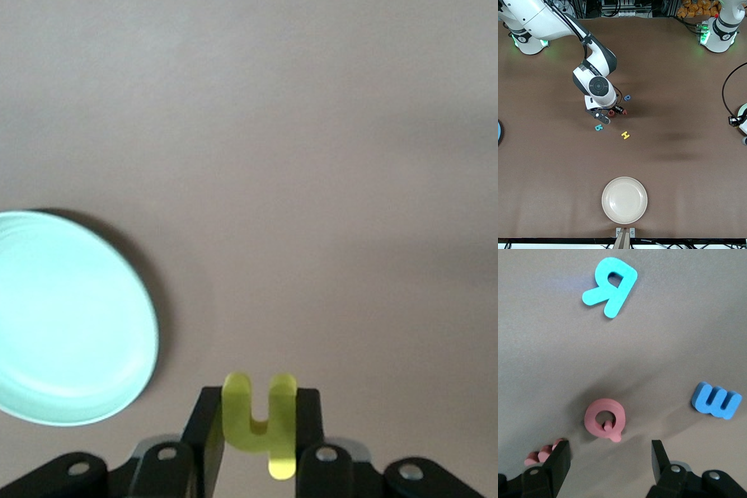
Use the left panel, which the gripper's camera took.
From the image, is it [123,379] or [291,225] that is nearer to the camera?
[291,225]

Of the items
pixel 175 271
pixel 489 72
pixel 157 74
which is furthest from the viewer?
pixel 175 271

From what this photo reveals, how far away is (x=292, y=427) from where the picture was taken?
0.467ft

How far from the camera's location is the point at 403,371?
417 mm

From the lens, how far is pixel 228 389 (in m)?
0.145

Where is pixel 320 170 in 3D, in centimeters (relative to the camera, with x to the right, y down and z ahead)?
(5.6, -6.0, 37.5)

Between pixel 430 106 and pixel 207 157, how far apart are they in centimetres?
17.1

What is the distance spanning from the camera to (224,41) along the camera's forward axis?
0.357m

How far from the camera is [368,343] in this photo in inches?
16.29

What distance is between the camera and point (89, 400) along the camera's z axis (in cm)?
46.1

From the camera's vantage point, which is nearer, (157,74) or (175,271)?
(157,74)

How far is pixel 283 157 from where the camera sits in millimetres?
376

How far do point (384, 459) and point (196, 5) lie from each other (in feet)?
1.361

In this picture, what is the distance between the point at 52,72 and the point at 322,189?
0.224m

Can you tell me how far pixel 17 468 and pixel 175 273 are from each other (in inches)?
11.17

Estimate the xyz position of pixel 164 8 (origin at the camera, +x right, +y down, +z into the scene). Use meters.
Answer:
(-0.060, -0.173, 0.356)

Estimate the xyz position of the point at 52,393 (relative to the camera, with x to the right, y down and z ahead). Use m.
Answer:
(-0.180, 0.133, 0.469)

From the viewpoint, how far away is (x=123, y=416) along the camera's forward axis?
478 millimetres

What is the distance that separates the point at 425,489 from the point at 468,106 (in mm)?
312

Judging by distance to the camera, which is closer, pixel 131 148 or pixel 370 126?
pixel 370 126

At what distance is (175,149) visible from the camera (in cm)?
38.7

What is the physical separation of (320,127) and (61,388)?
1.086 feet

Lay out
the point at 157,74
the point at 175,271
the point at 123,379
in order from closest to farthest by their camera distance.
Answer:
the point at 157,74, the point at 175,271, the point at 123,379
